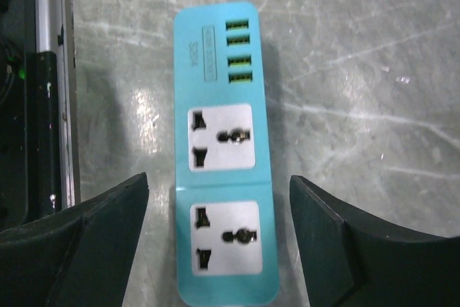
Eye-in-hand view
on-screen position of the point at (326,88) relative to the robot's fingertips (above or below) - above
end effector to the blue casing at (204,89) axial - 4 cm
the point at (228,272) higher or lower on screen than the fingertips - lower
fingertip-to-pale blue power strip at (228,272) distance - 4 cm
